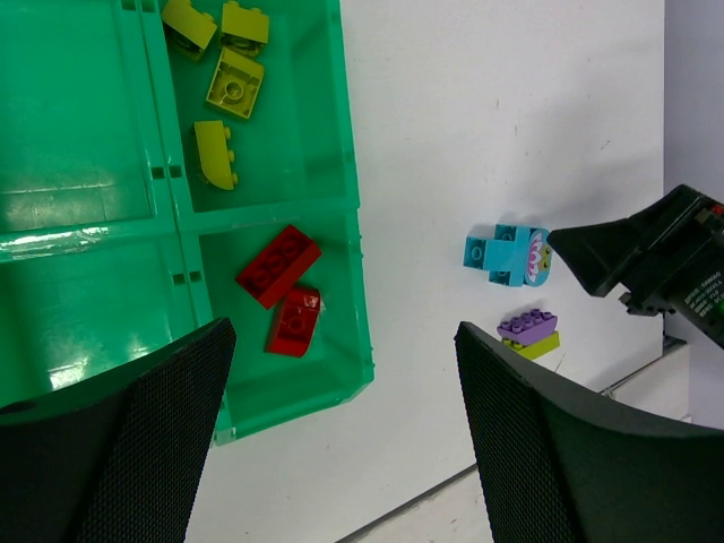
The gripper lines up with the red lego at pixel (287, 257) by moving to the left.
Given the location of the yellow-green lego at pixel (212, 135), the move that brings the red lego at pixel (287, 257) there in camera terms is 4.3cm to the left, 8.1cm up and 5.3cm back.
